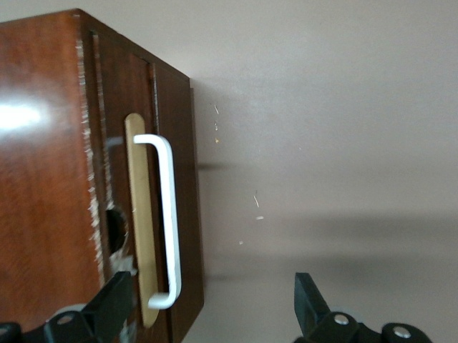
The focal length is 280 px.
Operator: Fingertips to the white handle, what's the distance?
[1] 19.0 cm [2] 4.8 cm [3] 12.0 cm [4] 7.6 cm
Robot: 3
